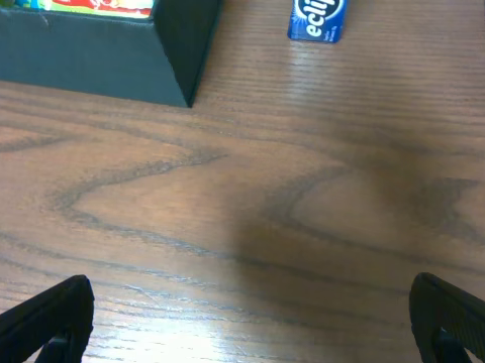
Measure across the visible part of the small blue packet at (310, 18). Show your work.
Actual size: about 3.5 cm
Endpoints: (291, 17), (342, 21)
Apparent size = sqrt((342 - 291)^2 + (21 - 17)^2) = 51 px
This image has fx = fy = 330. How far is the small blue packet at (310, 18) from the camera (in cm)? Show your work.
Depth = focal length * actual size / apparent size = 330 * 3.5 / 51 = 22.6 cm
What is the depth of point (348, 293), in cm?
18.2
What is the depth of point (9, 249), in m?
0.203
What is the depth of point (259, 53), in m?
0.241
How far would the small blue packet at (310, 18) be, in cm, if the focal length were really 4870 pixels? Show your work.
Depth = focal length * actual size / apparent size = 4870 * 3.5 / 51 = 334.2 cm
